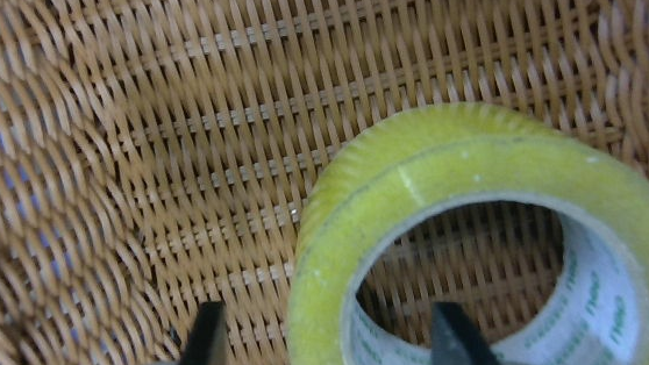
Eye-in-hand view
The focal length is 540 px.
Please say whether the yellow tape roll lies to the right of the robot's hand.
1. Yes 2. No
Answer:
1. Yes
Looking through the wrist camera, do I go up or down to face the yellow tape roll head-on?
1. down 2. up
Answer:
2. up
